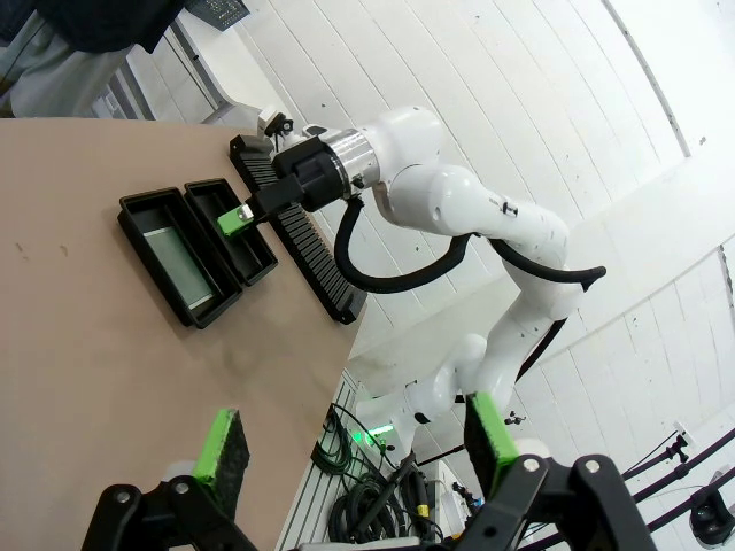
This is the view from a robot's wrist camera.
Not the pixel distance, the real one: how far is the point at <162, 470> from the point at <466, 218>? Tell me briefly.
Looks like 0.44 meters.

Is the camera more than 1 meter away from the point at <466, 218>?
No.

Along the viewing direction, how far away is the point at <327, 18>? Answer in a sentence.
I'd estimate 1.80 meters.

